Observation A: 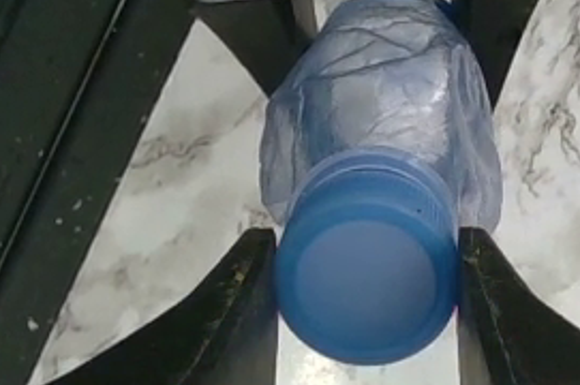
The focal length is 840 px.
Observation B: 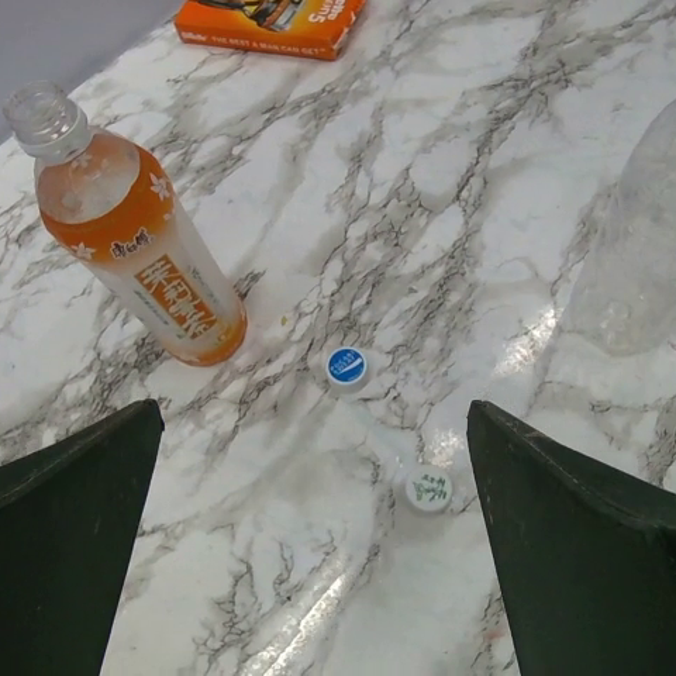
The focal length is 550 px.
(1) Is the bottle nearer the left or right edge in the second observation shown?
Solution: Left
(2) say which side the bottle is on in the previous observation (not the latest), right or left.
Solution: Right
